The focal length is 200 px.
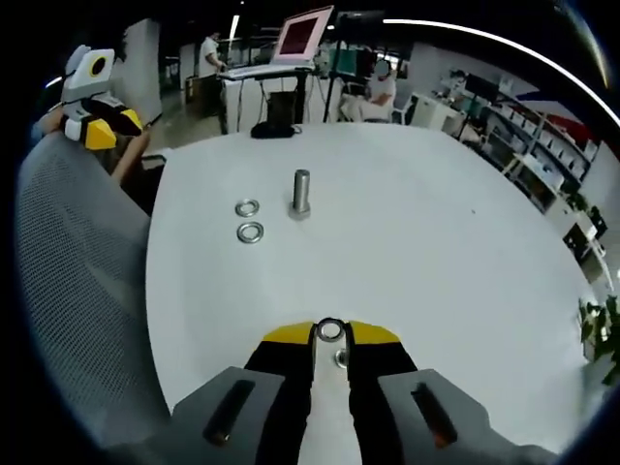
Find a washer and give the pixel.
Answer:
(330, 330)

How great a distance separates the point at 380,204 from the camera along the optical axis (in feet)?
1.094

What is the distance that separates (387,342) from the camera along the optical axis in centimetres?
7.9

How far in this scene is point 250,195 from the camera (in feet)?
1.014

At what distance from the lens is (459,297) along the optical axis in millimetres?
225

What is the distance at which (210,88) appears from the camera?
2.552 m

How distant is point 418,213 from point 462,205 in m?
0.157

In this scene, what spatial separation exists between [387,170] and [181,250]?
414mm

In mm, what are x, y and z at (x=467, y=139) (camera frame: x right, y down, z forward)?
(2906, -1885, 3091)

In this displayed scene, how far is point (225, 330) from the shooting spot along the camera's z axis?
169 millimetres

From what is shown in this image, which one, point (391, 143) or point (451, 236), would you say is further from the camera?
point (391, 143)

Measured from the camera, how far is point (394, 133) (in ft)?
2.095

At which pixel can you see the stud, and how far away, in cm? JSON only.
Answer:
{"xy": [302, 194], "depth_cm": 26.2}

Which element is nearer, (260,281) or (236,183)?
(260,281)

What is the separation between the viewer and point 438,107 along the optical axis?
254.2cm

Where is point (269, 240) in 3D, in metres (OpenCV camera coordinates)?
(-0.068, 0.011, 0.253)

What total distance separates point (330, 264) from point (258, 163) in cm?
26.4

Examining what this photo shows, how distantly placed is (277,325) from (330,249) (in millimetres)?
115

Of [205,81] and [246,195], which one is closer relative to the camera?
[246,195]
